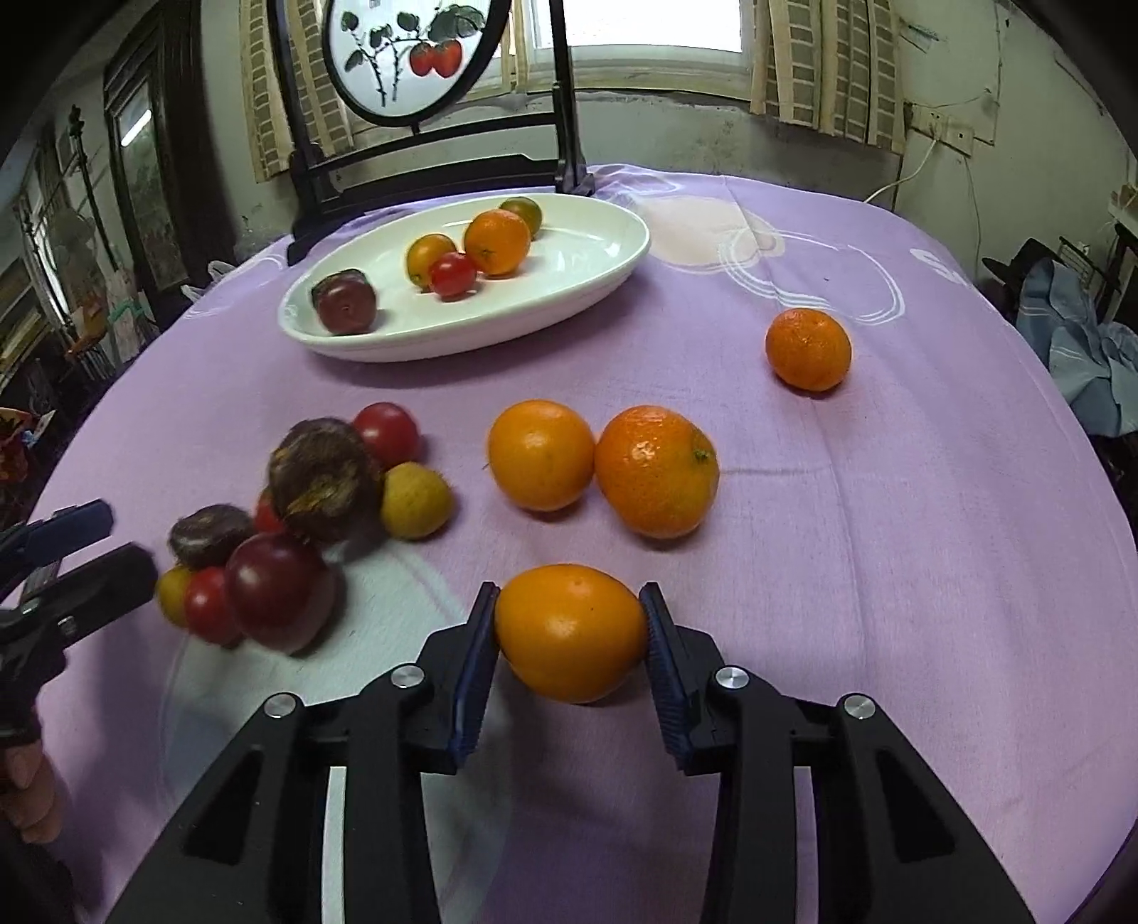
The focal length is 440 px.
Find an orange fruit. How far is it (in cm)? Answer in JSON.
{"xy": [570, 627], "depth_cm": 9.5}
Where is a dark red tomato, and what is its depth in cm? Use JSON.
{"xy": [452, 274], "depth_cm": 23.9}
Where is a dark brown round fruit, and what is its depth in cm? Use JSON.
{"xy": [203, 540], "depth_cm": 12.7}
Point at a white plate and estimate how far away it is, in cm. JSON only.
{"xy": [587, 248], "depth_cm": 28.8}
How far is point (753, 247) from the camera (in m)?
0.277
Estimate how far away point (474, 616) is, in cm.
10.1
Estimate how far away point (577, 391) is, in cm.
19.6
